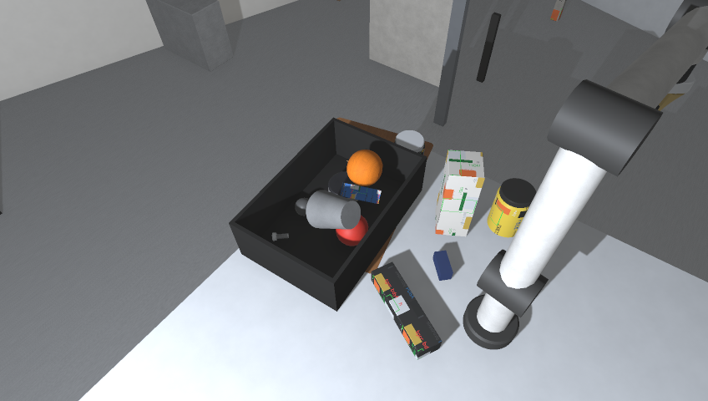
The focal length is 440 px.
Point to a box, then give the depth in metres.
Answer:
[458, 192], 0.891 metres

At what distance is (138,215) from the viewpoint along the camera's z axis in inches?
85.33

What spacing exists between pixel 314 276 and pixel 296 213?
25.4cm

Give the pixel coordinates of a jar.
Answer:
(510, 206)

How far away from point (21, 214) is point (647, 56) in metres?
2.615

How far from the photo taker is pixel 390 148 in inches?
40.95

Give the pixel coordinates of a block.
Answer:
(442, 265)

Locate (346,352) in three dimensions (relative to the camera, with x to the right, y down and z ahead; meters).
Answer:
(-0.014, 0.294, 0.847)

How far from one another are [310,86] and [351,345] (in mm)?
2192

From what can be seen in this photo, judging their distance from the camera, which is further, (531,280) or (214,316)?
(214,316)

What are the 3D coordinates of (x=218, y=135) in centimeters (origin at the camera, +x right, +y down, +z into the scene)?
(-77.8, -37.1, 251.6)

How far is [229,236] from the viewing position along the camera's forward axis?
6.833 feet

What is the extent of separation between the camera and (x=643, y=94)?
502 mm

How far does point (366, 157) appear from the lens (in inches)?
37.69

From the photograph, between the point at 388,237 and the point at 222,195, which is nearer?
the point at 388,237

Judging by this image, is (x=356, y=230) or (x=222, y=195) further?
(x=222, y=195)

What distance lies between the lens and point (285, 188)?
101.8 cm

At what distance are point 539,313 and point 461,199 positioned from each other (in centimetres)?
27.9

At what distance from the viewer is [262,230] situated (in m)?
1.009

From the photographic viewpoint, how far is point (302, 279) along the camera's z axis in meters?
0.882
